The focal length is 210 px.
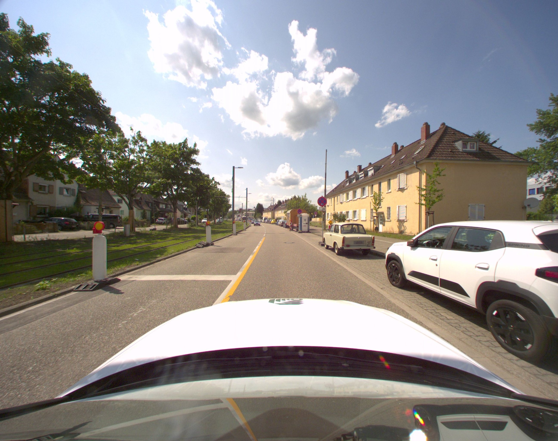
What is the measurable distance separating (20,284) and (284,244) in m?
10.5

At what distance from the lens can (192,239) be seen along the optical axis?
16652mm

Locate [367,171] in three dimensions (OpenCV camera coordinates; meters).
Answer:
(11.88, -6.61, 29.34)

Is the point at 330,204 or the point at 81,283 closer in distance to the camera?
the point at 81,283

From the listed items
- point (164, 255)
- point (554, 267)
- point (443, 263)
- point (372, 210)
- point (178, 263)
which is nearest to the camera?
point (554, 267)

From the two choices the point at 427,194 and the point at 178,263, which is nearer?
the point at 178,263

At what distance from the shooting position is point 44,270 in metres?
6.74

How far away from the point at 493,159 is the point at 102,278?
25.0 m

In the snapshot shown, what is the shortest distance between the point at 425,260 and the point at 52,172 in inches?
856

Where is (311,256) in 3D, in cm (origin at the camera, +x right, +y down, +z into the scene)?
(121, 155, 883)

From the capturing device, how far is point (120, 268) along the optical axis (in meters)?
6.69

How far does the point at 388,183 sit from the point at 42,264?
991 inches

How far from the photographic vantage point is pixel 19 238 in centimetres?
1283

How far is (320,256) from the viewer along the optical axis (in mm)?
8723

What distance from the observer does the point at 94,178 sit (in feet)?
63.2

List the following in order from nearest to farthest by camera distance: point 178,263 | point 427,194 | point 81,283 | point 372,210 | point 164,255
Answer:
1. point 81,283
2. point 178,263
3. point 164,255
4. point 427,194
5. point 372,210

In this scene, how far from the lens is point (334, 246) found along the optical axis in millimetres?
9287

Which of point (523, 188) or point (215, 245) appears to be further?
point (523, 188)

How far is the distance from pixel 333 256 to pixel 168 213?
182 feet

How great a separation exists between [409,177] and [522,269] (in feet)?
62.3

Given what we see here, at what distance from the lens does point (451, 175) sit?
16799mm

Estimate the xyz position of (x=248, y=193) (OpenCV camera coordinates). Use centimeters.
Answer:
(-935, -680, 5647)

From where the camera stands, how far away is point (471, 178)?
57.0 ft
